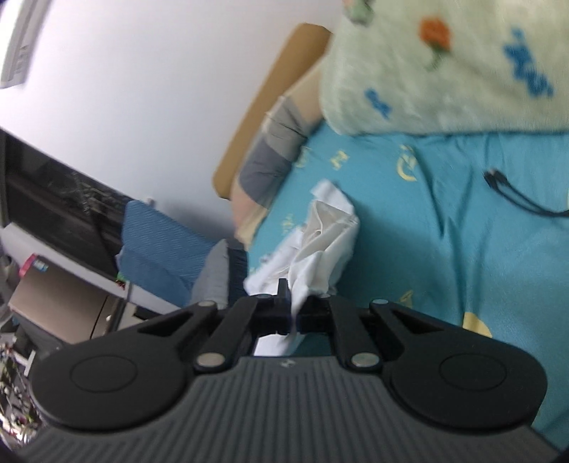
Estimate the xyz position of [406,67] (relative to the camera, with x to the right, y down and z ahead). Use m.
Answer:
(0.137, -0.183, 0.246)

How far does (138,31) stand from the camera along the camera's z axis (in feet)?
2.446

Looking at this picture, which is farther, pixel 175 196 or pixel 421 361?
pixel 175 196

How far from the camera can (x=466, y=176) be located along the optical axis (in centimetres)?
25.2

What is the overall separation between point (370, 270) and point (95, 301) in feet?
7.136

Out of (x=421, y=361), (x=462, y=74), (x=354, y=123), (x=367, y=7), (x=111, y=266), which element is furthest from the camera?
(x=111, y=266)

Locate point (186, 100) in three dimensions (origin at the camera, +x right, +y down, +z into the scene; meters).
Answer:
(-0.433, -0.522, 0.972)

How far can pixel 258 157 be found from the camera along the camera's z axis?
2.395 ft

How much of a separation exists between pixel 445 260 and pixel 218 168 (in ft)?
3.357

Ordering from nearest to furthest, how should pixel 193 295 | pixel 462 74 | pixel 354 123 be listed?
pixel 462 74 → pixel 354 123 → pixel 193 295

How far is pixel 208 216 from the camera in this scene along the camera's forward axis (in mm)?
1327

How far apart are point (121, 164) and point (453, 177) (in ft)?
4.499

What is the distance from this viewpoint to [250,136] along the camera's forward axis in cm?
98.0

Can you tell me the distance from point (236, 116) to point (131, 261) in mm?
1035

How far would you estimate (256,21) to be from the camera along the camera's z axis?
2.622ft

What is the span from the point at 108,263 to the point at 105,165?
894 millimetres

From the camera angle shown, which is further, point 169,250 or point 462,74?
point 169,250

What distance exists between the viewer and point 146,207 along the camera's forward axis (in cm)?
108.4

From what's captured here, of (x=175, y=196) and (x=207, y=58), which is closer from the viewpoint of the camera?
(x=207, y=58)

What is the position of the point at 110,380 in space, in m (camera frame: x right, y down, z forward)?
(-0.041, 0.036, 0.042)

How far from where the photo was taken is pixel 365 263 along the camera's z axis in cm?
33.2

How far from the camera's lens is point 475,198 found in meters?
0.230

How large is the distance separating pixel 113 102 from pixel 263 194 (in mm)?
891
